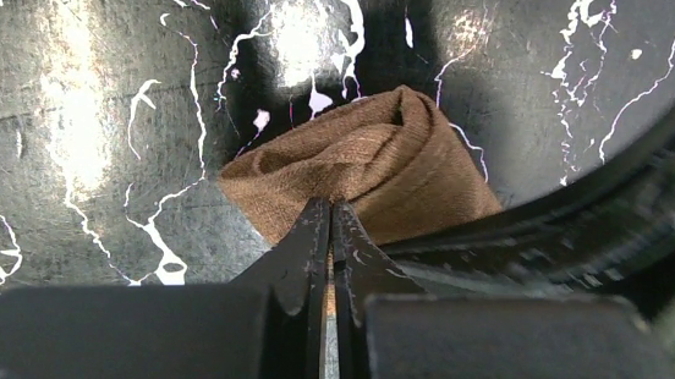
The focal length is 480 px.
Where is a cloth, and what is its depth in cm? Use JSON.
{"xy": [385, 153], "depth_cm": 14.8}
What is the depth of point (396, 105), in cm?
16.1
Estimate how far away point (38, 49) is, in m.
0.14
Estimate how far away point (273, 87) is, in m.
0.16
